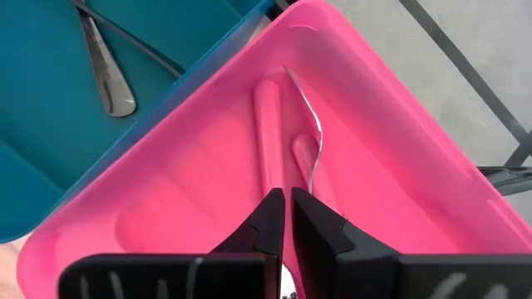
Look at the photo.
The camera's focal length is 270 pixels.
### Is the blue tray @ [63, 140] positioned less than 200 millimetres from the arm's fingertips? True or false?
true

